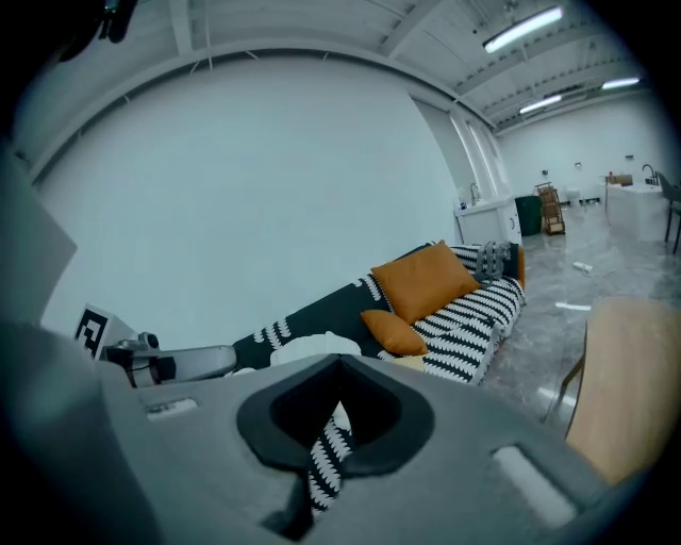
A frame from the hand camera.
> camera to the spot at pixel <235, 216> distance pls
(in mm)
I'd say 679 mm.
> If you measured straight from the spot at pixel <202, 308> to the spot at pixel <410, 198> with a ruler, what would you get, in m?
It's about 1.495 m.
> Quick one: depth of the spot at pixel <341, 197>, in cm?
Close to 89.7 cm.
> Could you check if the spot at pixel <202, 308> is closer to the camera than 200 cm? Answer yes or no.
Yes.
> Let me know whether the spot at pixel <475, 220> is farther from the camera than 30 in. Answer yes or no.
Yes.
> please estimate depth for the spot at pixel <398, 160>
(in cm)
Close to 108.1 cm.
